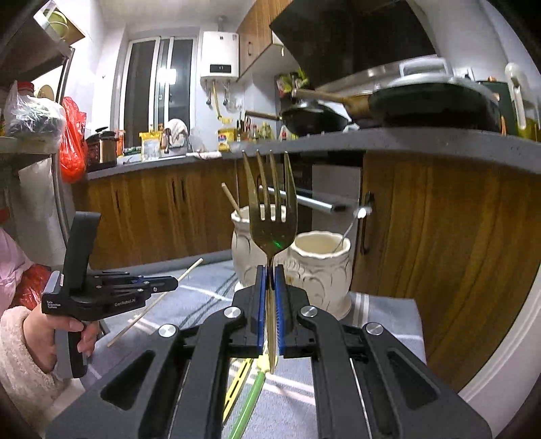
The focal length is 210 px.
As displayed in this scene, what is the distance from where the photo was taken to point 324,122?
93.0 centimetres

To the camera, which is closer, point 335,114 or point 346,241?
point 346,241

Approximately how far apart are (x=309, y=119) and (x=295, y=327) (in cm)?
103.9

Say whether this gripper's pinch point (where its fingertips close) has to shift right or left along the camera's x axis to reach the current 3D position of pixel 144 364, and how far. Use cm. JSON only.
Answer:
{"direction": "left", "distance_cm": 4.4}

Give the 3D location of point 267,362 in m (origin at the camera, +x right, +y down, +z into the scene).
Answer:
(0.000, 0.168, 0.207)

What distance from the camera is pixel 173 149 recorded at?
59.32 inches

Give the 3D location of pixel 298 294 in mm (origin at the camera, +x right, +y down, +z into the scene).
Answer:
(15, 35, 95)

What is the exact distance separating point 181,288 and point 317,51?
131.6cm

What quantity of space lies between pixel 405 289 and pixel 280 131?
150.6 centimetres

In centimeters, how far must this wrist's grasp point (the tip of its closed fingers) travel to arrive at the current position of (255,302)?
4.0

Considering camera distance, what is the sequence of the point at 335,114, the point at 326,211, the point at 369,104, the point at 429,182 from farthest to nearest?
the point at 335,114 → the point at 326,211 → the point at 369,104 → the point at 429,182

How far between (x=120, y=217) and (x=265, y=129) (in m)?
1.282

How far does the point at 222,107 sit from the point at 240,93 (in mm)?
227

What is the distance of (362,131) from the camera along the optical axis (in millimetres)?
378

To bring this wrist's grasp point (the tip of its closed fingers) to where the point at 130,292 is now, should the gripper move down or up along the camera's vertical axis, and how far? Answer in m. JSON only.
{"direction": "down", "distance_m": 0.037}

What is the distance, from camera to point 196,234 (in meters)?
1.378

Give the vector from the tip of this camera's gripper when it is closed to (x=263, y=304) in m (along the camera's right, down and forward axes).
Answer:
(-0.003, 0.001, -0.039)

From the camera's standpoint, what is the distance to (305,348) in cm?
6.5

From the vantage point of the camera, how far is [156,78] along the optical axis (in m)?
1.470

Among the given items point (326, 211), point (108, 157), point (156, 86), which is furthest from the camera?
point (156, 86)

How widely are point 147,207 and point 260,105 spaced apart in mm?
1228

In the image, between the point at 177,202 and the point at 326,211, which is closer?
the point at 326,211

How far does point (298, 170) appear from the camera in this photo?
69.1 cm

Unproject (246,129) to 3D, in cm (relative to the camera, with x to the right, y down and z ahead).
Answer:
(-18.2, -77.9, 164.5)

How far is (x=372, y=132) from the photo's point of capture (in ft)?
1.164

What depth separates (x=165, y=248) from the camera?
51.45 inches

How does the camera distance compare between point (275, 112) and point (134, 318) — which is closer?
point (134, 318)
